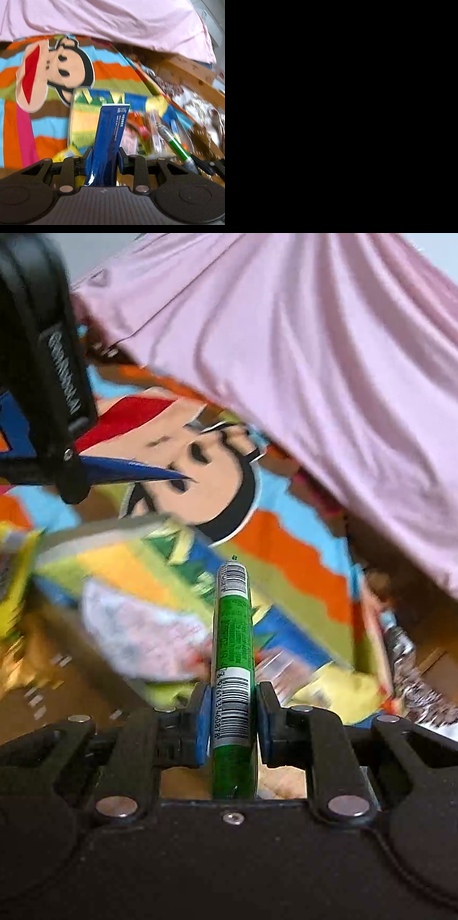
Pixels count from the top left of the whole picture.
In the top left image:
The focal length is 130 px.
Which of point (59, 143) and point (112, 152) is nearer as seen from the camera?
point (112, 152)

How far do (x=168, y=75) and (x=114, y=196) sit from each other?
2.553 ft

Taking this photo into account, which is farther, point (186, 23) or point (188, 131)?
point (186, 23)

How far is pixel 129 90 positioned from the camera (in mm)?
483

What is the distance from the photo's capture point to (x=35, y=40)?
414mm

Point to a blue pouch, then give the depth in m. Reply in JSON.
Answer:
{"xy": [109, 138], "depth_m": 0.128}

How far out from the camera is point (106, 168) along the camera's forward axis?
12.4cm

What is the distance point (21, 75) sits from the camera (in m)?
0.301

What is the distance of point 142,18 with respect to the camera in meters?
0.514

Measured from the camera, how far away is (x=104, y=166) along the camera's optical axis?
124 millimetres

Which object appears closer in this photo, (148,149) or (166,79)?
(148,149)

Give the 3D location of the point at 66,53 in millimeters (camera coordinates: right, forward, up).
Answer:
(-175, 447, 232)

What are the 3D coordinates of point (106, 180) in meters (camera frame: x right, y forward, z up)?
(-0.006, 0.122, -0.070)

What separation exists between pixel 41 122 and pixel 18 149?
97 mm

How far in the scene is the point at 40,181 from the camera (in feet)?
0.185

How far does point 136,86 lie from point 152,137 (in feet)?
0.854

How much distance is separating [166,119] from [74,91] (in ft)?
1.076

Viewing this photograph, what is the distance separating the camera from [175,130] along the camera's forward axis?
40.0cm
